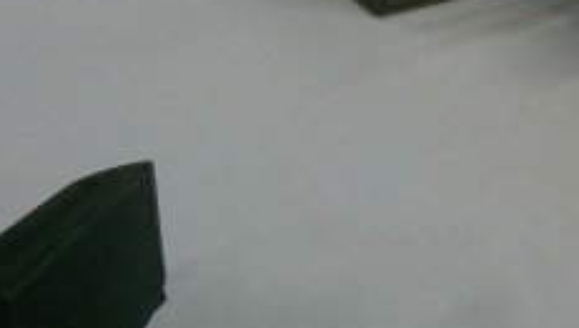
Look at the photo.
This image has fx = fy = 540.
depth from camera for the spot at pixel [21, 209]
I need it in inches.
6.9 in.

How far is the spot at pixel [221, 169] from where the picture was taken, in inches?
7.7 in.

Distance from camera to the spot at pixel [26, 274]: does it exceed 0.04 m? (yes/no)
Yes.

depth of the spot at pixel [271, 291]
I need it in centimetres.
16.2 cm.

